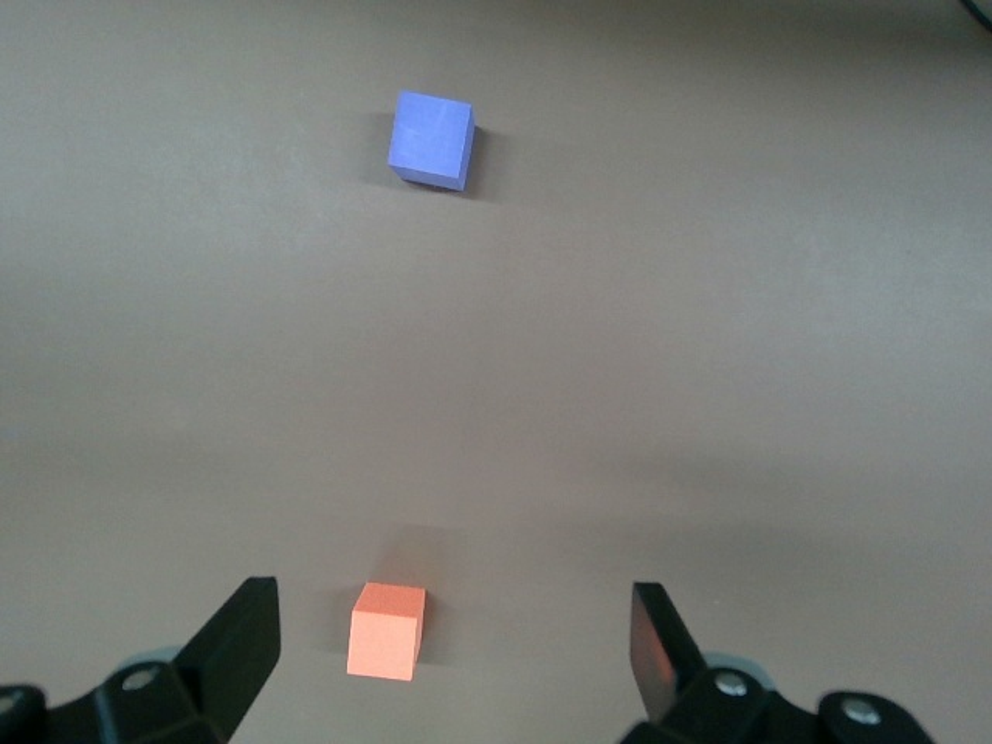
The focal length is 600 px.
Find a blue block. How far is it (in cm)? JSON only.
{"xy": [431, 127], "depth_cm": 49.1}
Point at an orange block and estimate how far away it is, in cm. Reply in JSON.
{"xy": [388, 616], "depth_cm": 55.1}
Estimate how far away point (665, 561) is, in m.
0.600
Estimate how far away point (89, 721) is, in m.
0.099
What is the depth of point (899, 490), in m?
0.590
